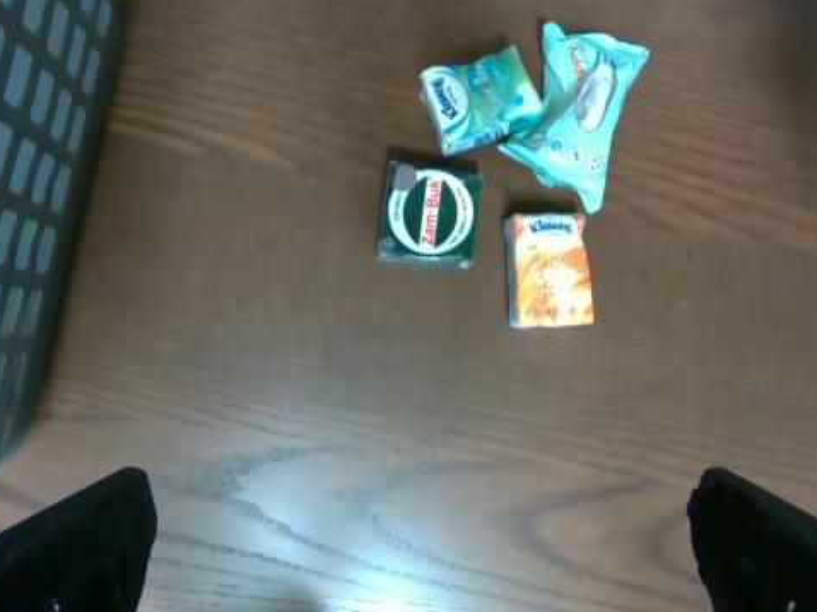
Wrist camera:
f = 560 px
| lateral correction for the green box at (434, 194) | right |
| the orange pack at (547, 258) left-right offset relative to the gripper (inches; positive means right) | +3 |
| the green box at (434, 194) depth along approach from the jaw tips (inches) | 11 |
